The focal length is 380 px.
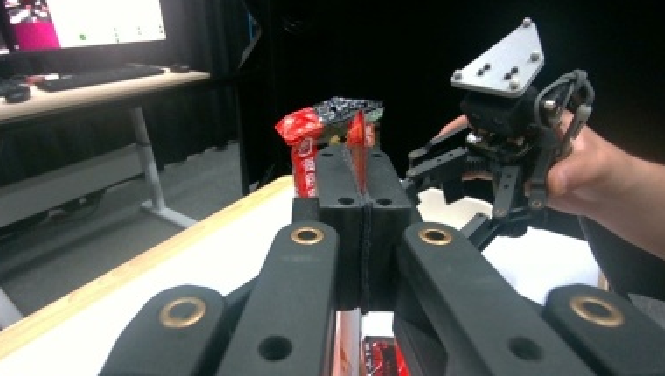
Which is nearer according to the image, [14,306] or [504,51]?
[504,51]

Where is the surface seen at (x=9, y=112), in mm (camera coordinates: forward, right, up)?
(1024, -893, 208)

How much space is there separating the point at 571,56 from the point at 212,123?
2247mm

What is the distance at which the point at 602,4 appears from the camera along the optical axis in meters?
0.908

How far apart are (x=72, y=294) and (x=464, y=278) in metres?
0.585

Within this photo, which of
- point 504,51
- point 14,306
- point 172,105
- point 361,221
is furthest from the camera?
point 172,105

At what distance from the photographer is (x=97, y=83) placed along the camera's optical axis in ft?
4.412

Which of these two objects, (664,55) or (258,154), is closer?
(664,55)

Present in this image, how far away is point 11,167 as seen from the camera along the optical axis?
5.698 feet

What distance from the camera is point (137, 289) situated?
481 millimetres

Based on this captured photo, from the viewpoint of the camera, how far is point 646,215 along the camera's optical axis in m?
0.328

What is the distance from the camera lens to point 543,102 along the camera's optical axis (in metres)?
0.265

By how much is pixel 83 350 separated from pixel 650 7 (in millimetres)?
1226

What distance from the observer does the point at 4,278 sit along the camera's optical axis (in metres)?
1.519

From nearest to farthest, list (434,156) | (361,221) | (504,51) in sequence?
(361,221) → (504,51) → (434,156)

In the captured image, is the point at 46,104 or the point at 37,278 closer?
the point at 46,104

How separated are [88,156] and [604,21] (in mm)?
2273

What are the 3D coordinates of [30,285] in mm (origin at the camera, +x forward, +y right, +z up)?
(1483, -1217, -395)

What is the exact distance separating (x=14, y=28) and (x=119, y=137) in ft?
2.813

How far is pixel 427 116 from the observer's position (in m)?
1.242

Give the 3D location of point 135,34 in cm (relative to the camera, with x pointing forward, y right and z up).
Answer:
(166.1, -87.1, 68.2)

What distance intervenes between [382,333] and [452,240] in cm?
36.9

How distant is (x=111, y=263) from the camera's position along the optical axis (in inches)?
63.82
